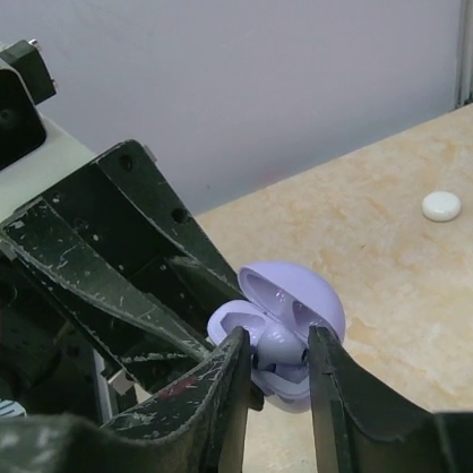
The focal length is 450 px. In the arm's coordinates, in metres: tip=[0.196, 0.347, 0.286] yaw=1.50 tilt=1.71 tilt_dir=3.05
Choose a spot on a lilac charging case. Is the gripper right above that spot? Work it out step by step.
Lilac charging case: pixel (290, 299)
Going straight down, the gripper lands at: (283, 335)
Gap right in the picture ≈ 0.003 m
Gap up in the picture ≈ 0.010 m
Picture right, in the arm's axes = (cos(yaw), sin(yaw)) = (cos(1.50), sin(1.50)) = (0.071, 0.997)
Picture up, in the arm's axes = (-sin(yaw), cos(yaw)) = (-0.997, 0.071)
Move = gap right * picture right + gap up * picture up = 0.003 * (0.071, 0.997) + 0.010 * (-0.997, 0.071) = (-0.010, 0.004) m
New position = tip + move = (0.196, 0.347) + (-0.010, 0.004) = (0.186, 0.351) m
Distance to move = sqrt((-0.010)^2 + 0.004^2) = 0.011 m
Lined up (within 0.02 m)? 0.011 < 0.02, so yes
